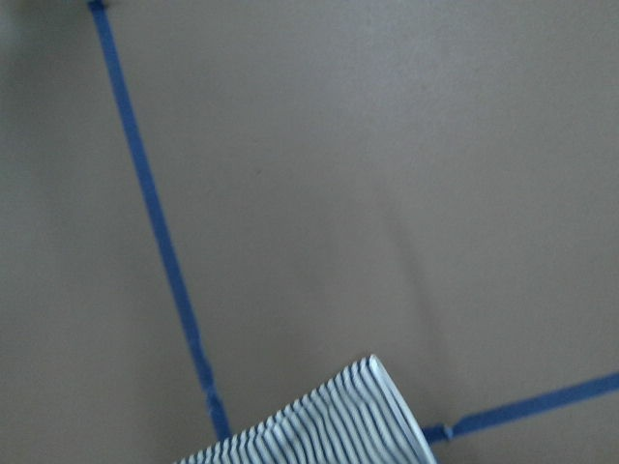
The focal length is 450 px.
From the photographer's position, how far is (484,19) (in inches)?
10.98

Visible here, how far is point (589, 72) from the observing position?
0.268 m

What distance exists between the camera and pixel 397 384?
0.842 ft

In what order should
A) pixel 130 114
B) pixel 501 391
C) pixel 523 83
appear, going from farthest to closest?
pixel 130 114
pixel 523 83
pixel 501 391

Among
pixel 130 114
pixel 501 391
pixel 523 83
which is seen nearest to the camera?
pixel 501 391

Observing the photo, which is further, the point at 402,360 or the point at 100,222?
the point at 100,222

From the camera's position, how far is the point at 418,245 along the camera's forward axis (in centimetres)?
26.8

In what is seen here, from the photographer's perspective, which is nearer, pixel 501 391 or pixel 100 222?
pixel 501 391

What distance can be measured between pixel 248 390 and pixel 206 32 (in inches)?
9.14

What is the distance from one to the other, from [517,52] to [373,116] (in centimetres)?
9.6

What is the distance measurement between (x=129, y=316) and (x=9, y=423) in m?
0.103

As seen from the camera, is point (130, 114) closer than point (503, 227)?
No

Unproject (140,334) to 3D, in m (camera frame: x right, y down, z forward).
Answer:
(-0.106, 0.065, 0.280)

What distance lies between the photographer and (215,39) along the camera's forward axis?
29.7 centimetres

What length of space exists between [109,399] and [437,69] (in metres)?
0.290

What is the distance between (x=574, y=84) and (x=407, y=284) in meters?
0.157

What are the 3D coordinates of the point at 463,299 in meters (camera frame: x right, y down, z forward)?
(0.089, 0.040, 0.261)

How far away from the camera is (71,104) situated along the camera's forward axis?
30.3 centimetres

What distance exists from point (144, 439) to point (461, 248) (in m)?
0.223

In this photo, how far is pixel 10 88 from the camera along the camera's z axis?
0.310 metres

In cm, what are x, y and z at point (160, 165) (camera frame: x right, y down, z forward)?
(-9.8, -4.2, 29.2)

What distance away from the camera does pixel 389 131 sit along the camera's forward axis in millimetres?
279

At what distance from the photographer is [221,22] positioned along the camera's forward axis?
0.298 meters
